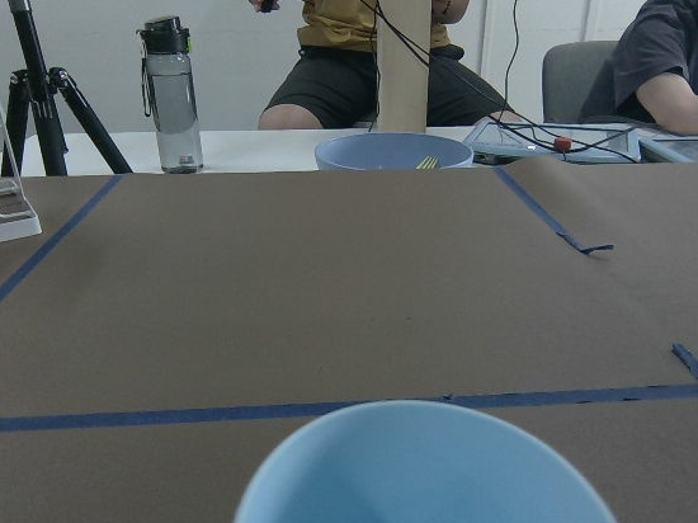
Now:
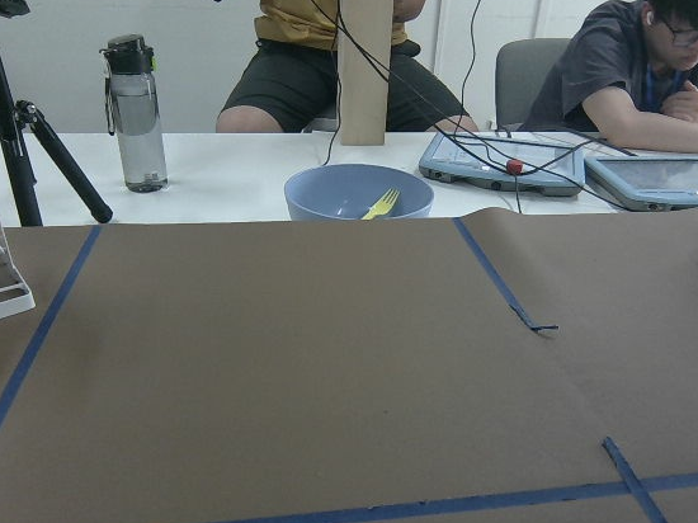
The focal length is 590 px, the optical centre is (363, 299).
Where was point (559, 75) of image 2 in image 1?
[610, 69]
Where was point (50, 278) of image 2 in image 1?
[61, 212]
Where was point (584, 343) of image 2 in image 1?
[645, 263]
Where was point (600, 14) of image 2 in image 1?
[655, 2]
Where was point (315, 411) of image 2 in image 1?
[327, 317]
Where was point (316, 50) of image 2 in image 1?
[358, 52]
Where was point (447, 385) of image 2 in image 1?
[481, 296]
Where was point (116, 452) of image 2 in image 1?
[98, 347]
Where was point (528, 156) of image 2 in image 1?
[578, 136]
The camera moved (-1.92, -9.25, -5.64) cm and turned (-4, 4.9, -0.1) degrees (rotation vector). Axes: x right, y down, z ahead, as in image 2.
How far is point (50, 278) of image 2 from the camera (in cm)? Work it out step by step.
In image 1: (61, 212)
Lens distortion: small
With the camera's turn undone = (61, 212) rotated by (4, -4.9, 0.1) degrees = (-10, 163)
Parallax in y = 163 - 278 = -115 px
Pixels from centre = 163 - 299 = -136 px
Depth = (focal length · move down - pixels from centre · move ahead) / parallax = (590 · (-9.25) - (-136) · (-5.64)) / (-115) = (-5457.5 - 767.04) / (-115) = -6224.54 / (-115) = 54.1 cm
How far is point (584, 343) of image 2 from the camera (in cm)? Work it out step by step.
In image 1: (645, 263)
Lens distortion: small
With the camera's turn undone = (645, 263) rotated by (4, -4.9, 0.1) degrees = (587, 224)
Parallax in y = 224 - 343 = -119 px
Pixels from centre = 224 - 299 = -75 px
Depth = (focal length · move down - pixels from centre · move ahead) / parallax = (590 · (-9.25) - (-75) · (-5.64)) / (-119) = (-5457.5 - 423) / (-119) = -5880.5 / (-119) = 49.4 cm
